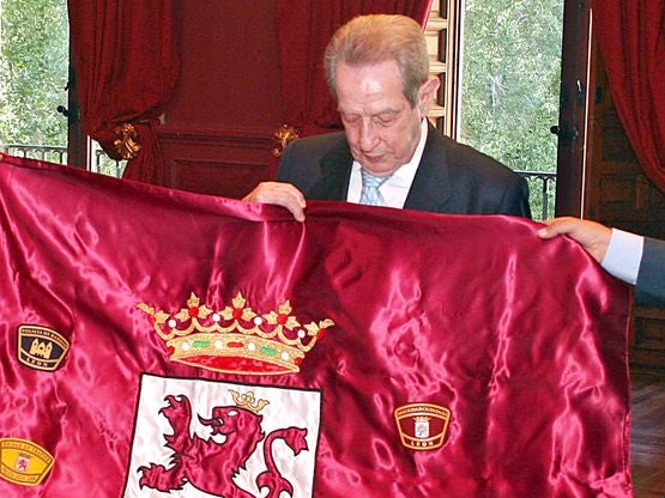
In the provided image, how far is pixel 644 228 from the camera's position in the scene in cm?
708

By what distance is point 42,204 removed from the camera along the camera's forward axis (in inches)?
105

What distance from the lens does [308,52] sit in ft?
22.5

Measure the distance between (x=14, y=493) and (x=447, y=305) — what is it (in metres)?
0.88

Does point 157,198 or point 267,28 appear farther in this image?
point 267,28

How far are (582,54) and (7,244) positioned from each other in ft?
15.4

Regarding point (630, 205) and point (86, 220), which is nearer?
point (86, 220)

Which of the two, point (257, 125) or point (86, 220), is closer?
point (86, 220)

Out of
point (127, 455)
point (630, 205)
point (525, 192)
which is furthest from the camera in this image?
point (630, 205)

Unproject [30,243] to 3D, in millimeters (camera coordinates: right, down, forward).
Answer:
(-593, -11, 2636)

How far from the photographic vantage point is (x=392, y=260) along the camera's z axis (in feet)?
8.69

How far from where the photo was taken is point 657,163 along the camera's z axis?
20.9 feet

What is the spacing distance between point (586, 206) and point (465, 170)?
419cm

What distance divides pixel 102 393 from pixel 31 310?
223 mm

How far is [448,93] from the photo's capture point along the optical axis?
26.0ft

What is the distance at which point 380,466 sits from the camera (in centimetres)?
248

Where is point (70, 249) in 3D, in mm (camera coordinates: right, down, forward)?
(-515, 1, 2635)

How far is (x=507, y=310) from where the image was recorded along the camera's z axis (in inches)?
102

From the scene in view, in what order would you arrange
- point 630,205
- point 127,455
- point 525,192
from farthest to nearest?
point 630,205 → point 525,192 → point 127,455

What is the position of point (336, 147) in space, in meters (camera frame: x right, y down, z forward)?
(0.01, -0.23, 3.09)

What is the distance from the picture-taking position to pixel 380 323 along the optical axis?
2.60 m

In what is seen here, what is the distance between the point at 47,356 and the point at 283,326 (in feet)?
1.48

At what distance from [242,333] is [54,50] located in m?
6.77
